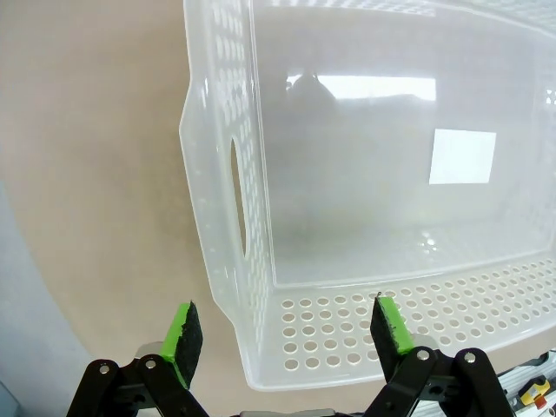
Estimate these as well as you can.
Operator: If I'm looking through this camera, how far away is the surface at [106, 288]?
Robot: 22.2cm
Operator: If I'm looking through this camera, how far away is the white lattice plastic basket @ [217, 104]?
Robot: 9.7cm
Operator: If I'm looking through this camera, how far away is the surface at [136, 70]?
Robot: 15.1cm
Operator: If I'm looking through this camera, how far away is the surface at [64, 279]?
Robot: 21.8cm
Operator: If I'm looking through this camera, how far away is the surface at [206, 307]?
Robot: 22.8cm
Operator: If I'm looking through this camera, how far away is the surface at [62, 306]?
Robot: 23.3cm
